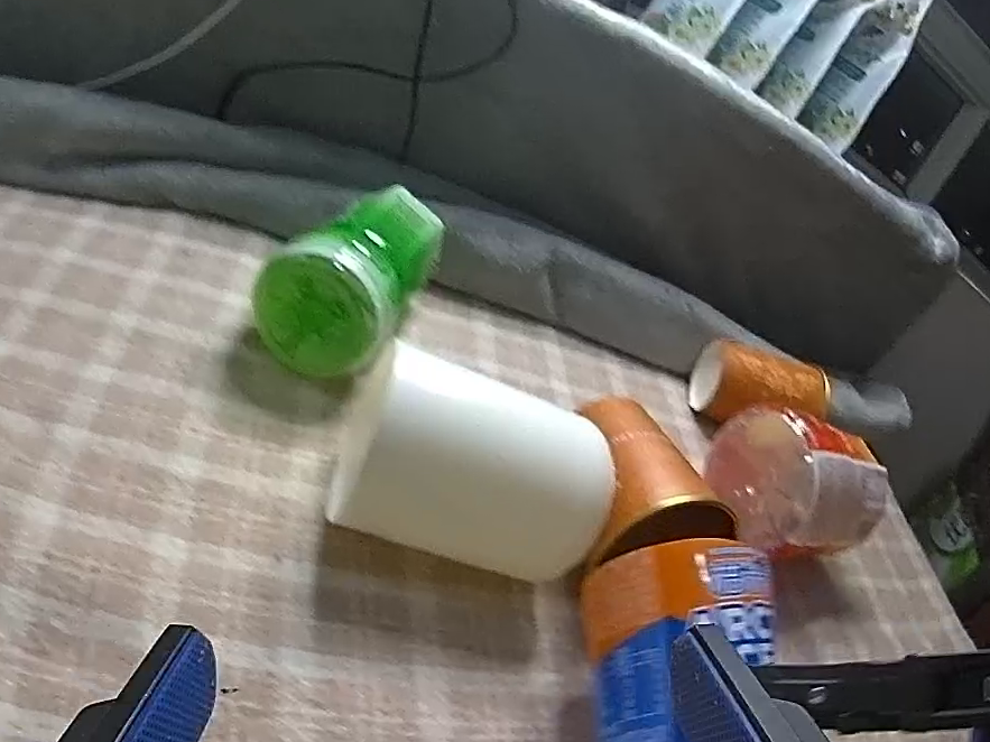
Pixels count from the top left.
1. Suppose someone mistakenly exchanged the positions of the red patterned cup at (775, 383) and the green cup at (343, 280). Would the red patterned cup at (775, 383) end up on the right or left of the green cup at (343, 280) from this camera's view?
Left
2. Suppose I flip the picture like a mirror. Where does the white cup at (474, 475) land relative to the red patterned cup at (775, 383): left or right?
Right
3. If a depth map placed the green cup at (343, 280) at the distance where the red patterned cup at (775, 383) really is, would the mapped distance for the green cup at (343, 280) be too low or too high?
Too high
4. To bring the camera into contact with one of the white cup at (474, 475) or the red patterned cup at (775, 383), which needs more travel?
The red patterned cup
